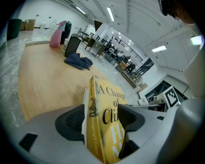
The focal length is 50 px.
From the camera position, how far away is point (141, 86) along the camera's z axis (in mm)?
3369

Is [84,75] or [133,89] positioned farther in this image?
[133,89]

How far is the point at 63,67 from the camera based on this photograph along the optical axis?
0.635 feet

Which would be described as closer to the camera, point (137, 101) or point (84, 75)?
point (84, 75)

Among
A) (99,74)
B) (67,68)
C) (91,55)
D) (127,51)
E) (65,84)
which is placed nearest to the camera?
(65,84)

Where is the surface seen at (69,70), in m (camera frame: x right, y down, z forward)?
(-0.158, -0.052, 0.209)

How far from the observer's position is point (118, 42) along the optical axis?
13.201ft

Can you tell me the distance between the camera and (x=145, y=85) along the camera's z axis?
3077mm

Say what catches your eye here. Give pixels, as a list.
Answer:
- book (109,99)

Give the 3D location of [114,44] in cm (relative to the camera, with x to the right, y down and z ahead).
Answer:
(133.4, -377.7, 424.2)

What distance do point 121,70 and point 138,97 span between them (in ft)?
8.055

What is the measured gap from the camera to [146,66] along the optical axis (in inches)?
166.91

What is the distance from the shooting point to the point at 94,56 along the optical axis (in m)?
2.328

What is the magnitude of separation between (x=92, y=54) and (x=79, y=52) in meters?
2.333

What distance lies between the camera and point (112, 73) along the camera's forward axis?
217.8cm

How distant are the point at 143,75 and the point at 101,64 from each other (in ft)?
14.944

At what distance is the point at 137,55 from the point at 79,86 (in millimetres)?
6089

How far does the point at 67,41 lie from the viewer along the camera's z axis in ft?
0.741
